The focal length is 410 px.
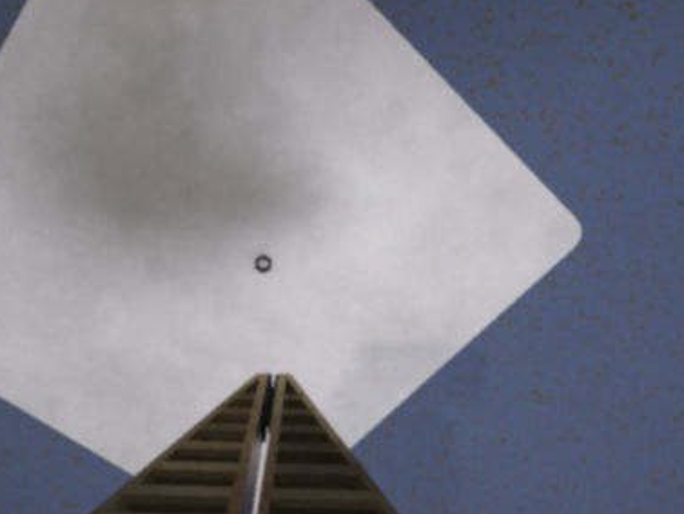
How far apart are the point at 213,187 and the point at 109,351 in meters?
0.131

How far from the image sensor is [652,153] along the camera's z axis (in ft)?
0.804

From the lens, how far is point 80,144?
8.49 inches

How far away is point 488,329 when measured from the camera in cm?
27.1

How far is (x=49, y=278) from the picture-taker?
236 millimetres

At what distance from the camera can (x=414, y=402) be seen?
0.932ft

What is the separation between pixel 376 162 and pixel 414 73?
49 millimetres

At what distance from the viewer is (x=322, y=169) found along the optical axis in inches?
9.10

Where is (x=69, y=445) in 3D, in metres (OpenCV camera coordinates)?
(-0.197, 0.137, 0.274)

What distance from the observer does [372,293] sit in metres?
0.256

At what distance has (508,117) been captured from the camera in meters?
0.232

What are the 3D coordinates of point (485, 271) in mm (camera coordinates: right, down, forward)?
(88, 10, 258)
